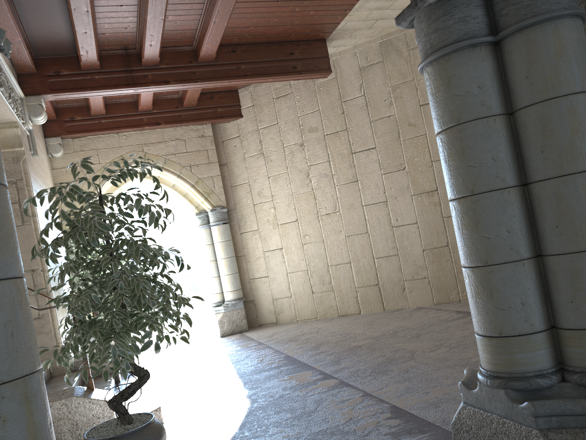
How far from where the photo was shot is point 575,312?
1.53 m

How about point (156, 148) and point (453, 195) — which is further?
point (156, 148)

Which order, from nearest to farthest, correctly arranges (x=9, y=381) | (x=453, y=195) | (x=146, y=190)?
1. (x=9, y=381)
2. (x=453, y=195)
3. (x=146, y=190)

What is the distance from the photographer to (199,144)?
7.02m

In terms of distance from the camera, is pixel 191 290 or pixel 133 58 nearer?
pixel 133 58

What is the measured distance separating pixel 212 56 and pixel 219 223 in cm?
240

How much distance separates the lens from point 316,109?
6624 mm

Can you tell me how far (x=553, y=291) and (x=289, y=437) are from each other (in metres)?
1.68

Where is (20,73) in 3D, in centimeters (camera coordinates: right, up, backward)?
(-262, 163, -488)

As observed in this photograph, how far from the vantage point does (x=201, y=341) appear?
6.95 m

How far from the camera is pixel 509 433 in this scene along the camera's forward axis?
1.63m

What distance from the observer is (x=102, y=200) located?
2654 mm

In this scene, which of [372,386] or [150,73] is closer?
[372,386]

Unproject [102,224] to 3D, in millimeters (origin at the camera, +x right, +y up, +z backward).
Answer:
(-834, 84, -2216)

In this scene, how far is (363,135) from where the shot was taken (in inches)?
251

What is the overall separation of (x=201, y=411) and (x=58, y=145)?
4.30 metres

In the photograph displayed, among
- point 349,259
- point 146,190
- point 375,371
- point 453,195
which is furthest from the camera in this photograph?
point 146,190

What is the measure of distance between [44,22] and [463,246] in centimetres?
425

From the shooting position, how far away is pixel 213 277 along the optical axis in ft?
23.3

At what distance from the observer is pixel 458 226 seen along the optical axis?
1708 mm

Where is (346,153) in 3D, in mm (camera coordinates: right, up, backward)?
(685, 1149, -6493)

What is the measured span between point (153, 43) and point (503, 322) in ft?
14.2

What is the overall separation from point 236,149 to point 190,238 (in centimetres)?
220
